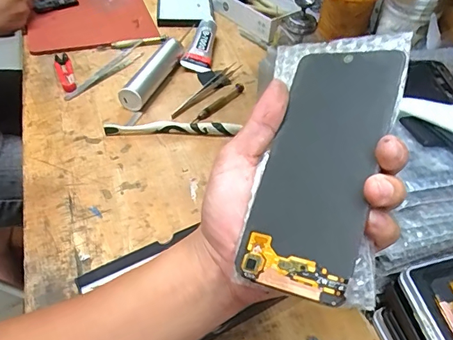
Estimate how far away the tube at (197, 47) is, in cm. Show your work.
Opposite edges: (203, 19), (196, 72)
Real size across the view: about 8.1 cm
Size in pixels = sqrt((203 - 196)^2 + (72 - 19)^2) = 53 px
Focal length: about 430 px
Distance from the camera = focal length * real size / size in pixels = 430 * 8.1 / 53 = 65.7 cm
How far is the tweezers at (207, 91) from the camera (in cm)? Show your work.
Opposite edges: (171, 118), (241, 65)
Real size across the view: about 12.3 cm
Size in pixels = sqrt((241 - 171)^2 + (118 - 65)^2) = 88 px
Distance from the camera = focal length * real size / size in pixels = 430 * 12.3 / 88 = 60.1 cm
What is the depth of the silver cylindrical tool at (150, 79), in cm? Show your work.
Opposite edges: (181, 44), (123, 107)
Real size across the view: about 12.0 cm
Size in pixels = sqrt((181 - 123)^2 + (107 - 44)^2) = 86 px
Distance from the camera = focal length * real size / size in pixels = 430 * 12.0 / 86 = 60.0 cm
